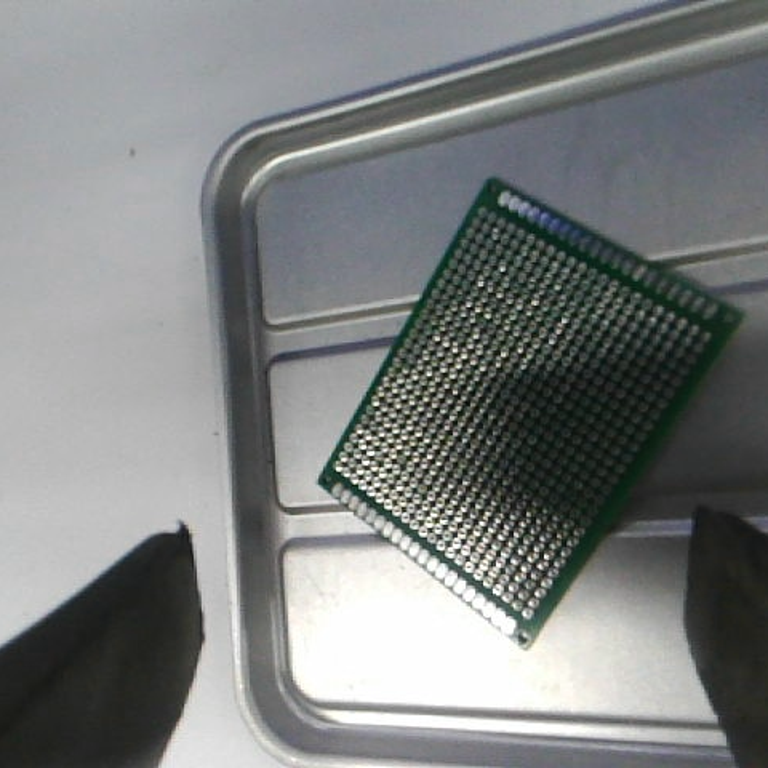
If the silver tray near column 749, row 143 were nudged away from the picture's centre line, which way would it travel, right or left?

right

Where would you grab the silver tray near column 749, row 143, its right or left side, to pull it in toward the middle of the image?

left

